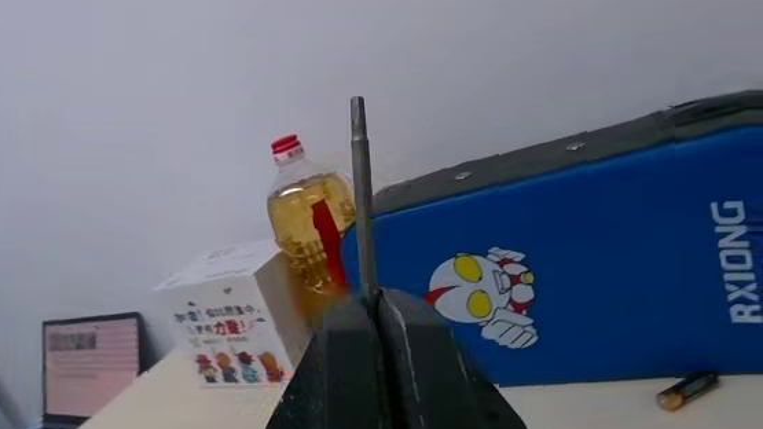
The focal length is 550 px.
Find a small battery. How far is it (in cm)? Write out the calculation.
Pixel: (694, 385)
Edge pixels: (660, 405), (715, 374)
Apparent size = √((715 − 660)² + (405 − 374)²) = 63 px
True size ≈ 4.9 cm
Distance from the camera = focal length × true size ÷ apparent size = 550 × 4.9 ÷ 63 = 42.8 cm
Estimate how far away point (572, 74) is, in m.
0.492
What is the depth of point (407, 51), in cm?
55.0
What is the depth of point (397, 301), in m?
0.086
